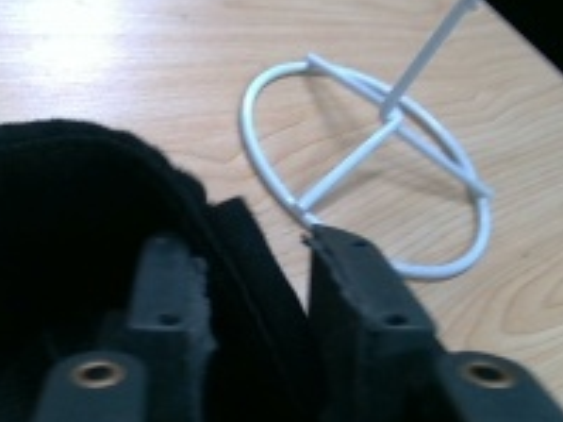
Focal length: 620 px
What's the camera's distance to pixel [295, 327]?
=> 0.097 meters
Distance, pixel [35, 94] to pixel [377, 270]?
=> 0.192 meters
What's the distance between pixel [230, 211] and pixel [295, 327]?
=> 0.022 meters
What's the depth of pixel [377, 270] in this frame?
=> 0.092 meters
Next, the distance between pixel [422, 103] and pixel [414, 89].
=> 0.013 meters
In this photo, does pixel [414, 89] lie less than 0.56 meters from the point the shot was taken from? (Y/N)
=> Y
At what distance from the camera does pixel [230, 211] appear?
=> 0.103 meters
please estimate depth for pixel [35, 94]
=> 0.238 meters
